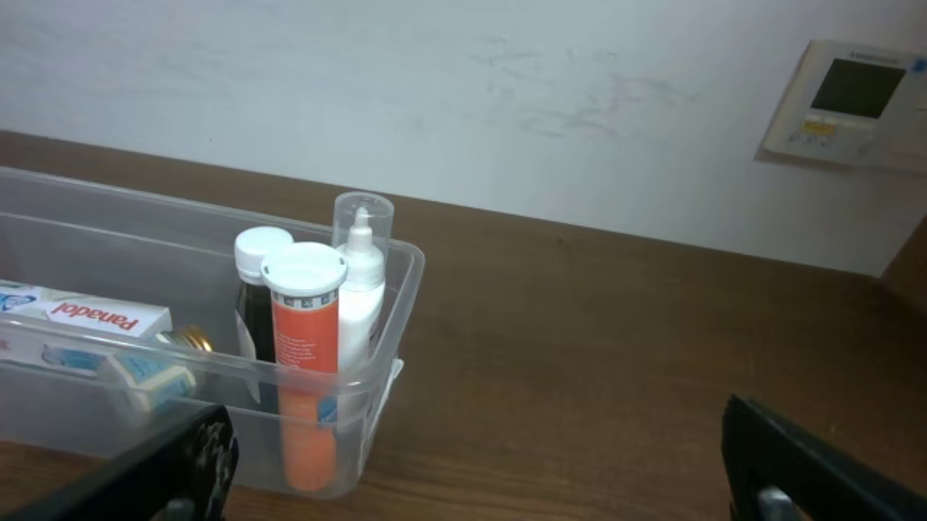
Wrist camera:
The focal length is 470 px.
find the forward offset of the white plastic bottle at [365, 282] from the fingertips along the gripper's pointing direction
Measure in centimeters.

15.0

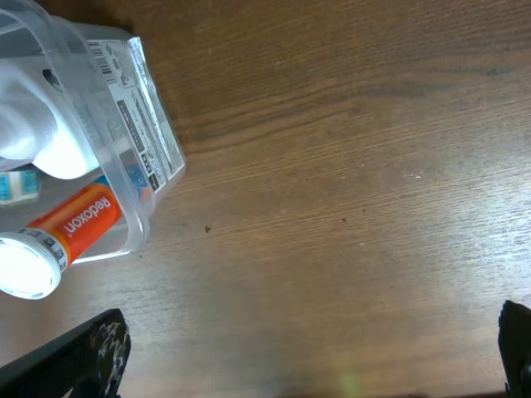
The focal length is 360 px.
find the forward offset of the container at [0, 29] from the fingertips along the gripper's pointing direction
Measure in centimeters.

10.9

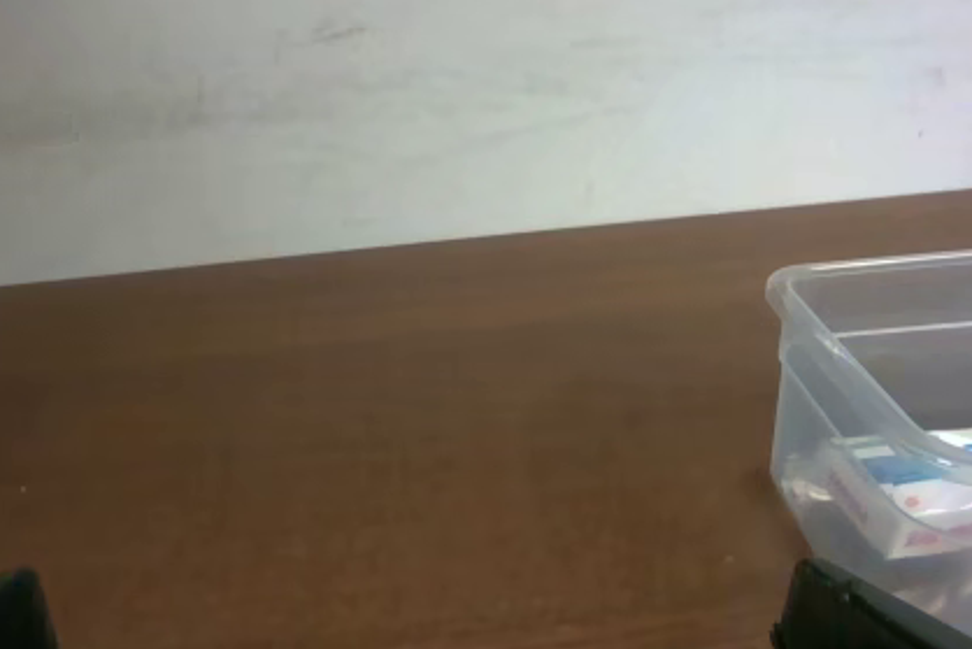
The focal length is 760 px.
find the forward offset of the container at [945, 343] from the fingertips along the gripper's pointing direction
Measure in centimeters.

22.4

